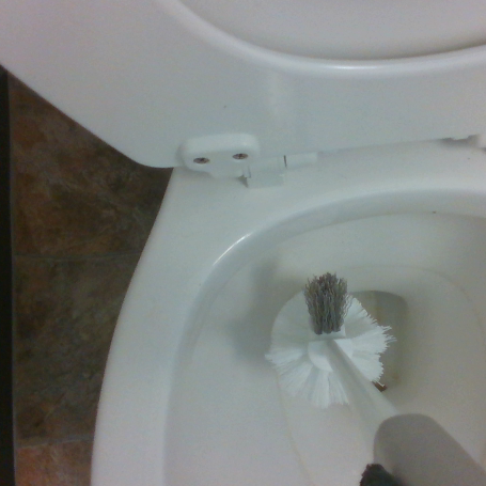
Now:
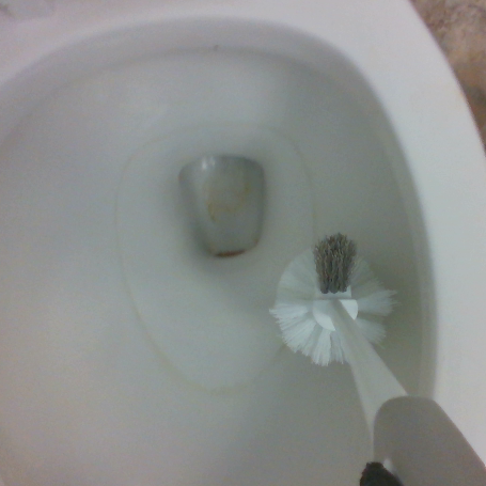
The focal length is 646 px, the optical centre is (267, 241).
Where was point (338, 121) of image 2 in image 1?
out of view
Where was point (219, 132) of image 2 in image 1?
[376, 270]
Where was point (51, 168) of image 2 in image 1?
[237, 313]
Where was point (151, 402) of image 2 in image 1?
out of view
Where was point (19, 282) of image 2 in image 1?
[208, 439]
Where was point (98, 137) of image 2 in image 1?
[276, 279]
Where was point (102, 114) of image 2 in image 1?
[287, 258]
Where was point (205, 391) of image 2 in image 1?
out of view
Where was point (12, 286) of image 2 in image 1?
[203, 444]
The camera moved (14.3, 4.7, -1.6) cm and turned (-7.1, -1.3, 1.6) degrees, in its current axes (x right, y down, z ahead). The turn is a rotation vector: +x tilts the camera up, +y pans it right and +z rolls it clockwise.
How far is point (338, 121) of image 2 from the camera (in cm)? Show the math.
Match in image 1: out of view, so can't triangulate
Estimated depth ≈ 42.7 cm
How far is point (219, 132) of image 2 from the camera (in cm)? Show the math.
Match in image 1: (376, 270)
Lens distortion: small
With the camera's turn undone = (376, 270) rotated by (7.1, 1.3, -1.6) degrees = (391, 186)
Parallax in x = 391 - 219 = 172 px
Pixels from centre = 391 - 267 = 124 px
Depth = (focal length · move right - pixels from centre · move ahead) / parallax = (646 · 14.3 - 124 · (-1.6)) / 172 = (9237.8 - (-198.4)) / 172 = 9436.2 / 172 = 54.9 cm
